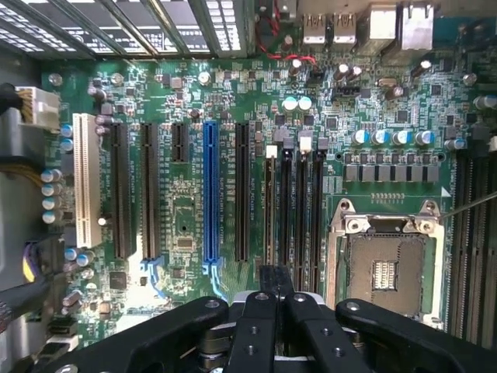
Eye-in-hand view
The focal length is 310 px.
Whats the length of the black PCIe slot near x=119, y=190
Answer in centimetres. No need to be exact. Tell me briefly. That's around 9 cm.
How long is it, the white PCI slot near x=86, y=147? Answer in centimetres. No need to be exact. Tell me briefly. About 8 cm, I think.
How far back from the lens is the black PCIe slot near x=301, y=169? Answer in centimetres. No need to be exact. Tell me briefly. It's about 20 cm away.
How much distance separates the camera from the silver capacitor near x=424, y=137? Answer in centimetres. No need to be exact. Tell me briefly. 19 cm from the camera.
